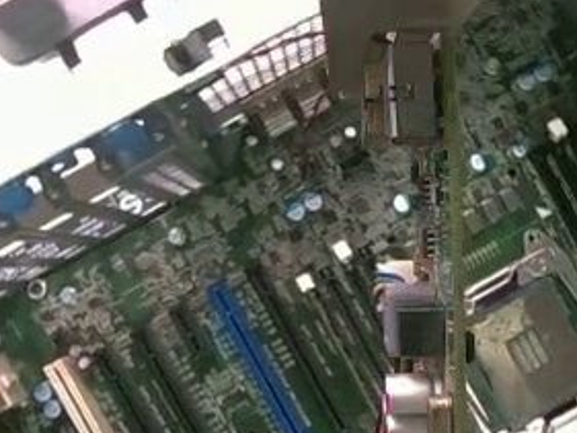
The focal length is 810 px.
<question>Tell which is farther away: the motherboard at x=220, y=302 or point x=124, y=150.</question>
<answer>The motherboard at x=220, y=302</answer>
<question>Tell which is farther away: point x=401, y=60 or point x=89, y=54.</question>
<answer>Point x=89, y=54</answer>
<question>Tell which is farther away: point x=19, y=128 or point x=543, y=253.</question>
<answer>Point x=543, y=253</answer>
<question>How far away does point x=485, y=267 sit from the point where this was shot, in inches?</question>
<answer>14.9 in</answer>
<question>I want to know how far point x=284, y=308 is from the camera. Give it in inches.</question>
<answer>15.0 in</answer>
